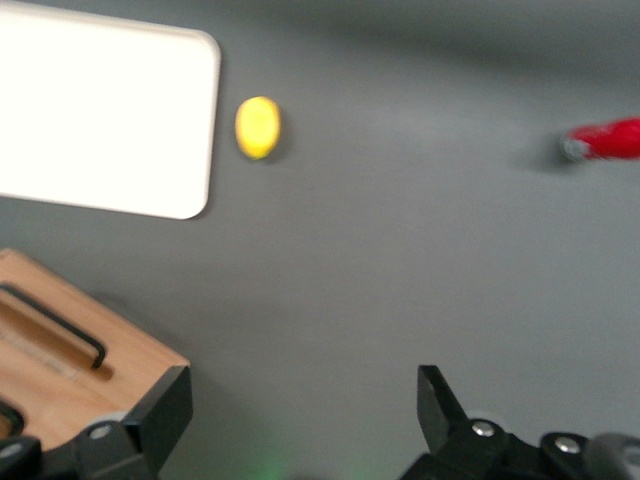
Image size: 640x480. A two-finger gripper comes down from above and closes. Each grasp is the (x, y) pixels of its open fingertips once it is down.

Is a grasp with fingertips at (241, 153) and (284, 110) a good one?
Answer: Yes

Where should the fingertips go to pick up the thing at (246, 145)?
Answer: [[235, 130], [285, 128]]

